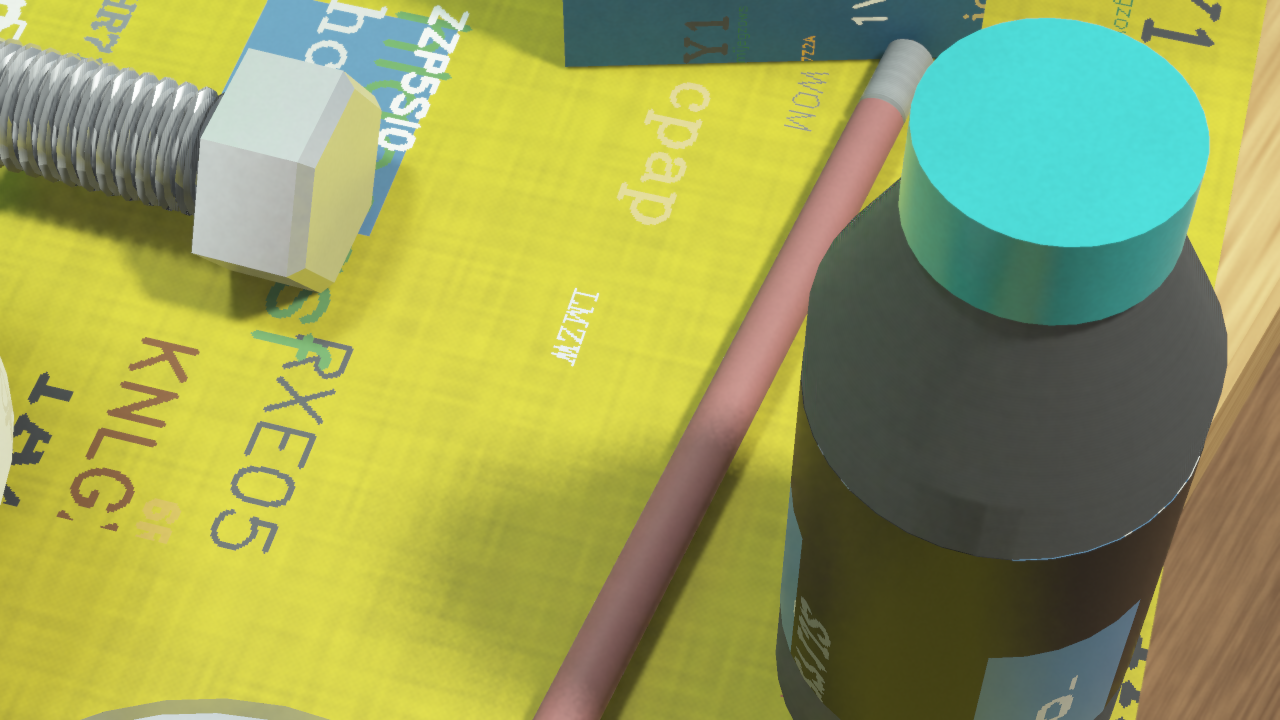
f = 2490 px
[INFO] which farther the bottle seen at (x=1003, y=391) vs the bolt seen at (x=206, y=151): the bolt
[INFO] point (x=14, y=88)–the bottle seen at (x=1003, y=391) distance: 17.8cm
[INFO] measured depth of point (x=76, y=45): 40.6cm
